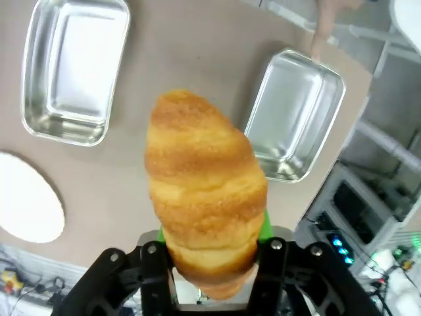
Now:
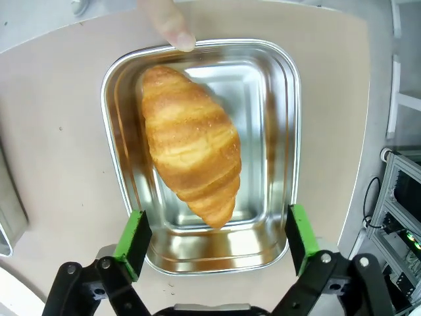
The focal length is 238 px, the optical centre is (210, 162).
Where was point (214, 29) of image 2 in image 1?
[312, 48]
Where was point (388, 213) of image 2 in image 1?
[324, 212]
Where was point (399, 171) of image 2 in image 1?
[343, 179]
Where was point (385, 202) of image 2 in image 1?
[324, 202]
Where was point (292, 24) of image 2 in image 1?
[343, 61]
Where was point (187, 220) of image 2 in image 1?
hidden
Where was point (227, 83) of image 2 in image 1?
[306, 77]
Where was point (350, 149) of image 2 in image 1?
[343, 133]
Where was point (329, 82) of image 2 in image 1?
[347, 96]
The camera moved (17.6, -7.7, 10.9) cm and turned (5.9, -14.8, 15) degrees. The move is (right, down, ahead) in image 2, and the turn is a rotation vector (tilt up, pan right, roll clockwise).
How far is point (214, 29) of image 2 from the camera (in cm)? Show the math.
In image 1: (312, 48)
Lens distortion: too large to triangulate
Depth ~ 16.6 cm
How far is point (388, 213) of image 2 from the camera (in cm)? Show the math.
In image 1: (324, 212)
Lens distortion: too large to triangulate
Depth ~ 113.1 cm
